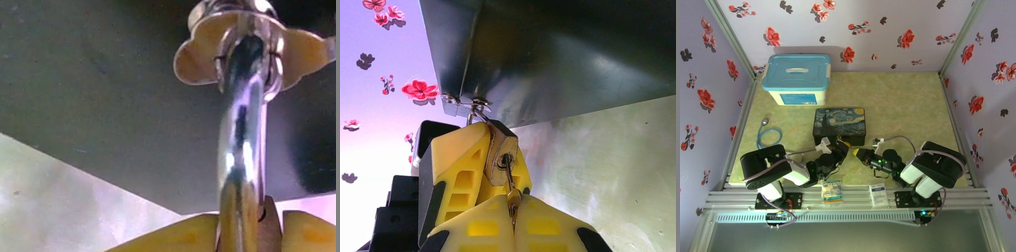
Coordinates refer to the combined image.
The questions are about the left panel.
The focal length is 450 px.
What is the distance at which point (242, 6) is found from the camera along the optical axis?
6.6cm

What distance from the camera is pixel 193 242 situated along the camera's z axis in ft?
0.26

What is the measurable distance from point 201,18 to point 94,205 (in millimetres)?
133

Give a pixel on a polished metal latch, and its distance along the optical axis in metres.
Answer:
(243, 36), 0.070 metres

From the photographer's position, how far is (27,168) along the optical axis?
15.6 centimetres

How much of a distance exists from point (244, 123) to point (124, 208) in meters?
0.15

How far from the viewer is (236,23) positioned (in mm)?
68

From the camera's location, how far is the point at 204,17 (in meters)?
0.07

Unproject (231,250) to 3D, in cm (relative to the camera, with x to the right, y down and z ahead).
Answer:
(1.0, 1.8, 6.8)

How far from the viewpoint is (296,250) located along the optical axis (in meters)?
0.07

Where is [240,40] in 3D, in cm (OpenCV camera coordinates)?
(1.1, -1.4, 7.0)

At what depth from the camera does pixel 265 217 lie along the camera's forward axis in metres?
0.09

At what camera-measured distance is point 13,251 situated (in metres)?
0.15

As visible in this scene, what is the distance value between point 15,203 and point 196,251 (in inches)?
3.62
